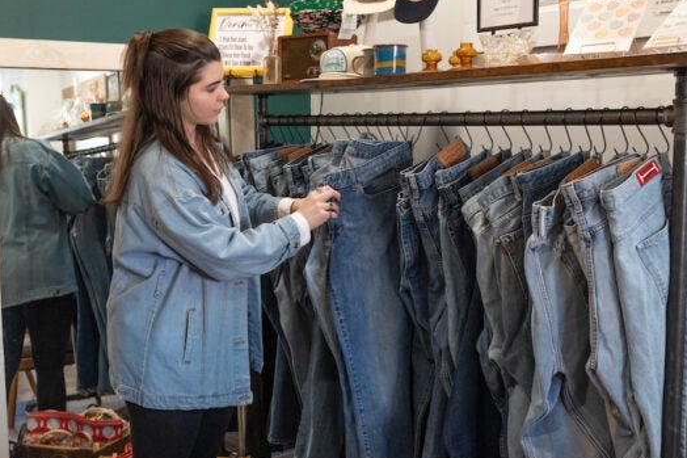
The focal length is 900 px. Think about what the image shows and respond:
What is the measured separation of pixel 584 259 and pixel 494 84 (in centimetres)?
85

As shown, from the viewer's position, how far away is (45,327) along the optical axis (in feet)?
9.84

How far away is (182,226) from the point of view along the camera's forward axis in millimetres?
1939

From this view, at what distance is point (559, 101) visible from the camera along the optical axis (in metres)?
2.32

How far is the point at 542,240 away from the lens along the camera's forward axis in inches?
68.7

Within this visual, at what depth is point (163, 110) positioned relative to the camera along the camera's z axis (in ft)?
6.68

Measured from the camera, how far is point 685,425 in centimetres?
168

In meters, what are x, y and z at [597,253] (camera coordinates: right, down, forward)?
(0.47, 0.05, 1.68)

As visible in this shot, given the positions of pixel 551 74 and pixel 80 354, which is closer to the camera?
pixel 551 74

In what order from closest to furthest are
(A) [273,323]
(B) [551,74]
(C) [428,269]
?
(B) [551,74] → (C) [428,269] → (A) [273,323]

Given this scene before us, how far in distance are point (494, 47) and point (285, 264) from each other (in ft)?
2.68

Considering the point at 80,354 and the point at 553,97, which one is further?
the point at 80,354

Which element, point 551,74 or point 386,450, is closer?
point 551,74

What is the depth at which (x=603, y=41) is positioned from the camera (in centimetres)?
184

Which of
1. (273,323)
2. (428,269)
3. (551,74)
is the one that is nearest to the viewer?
(551,74)

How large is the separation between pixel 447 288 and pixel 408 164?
40cm

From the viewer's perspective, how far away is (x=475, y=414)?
206cm

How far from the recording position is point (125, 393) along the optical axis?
2.03m

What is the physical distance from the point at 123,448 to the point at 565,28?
184 cm

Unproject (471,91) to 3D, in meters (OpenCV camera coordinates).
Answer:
(0.37, -0.40, 2.62)

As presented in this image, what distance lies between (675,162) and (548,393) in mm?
507

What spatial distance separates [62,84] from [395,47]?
1196 millimetres

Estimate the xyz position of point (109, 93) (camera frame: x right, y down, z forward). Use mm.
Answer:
(-782, -451, 3031)
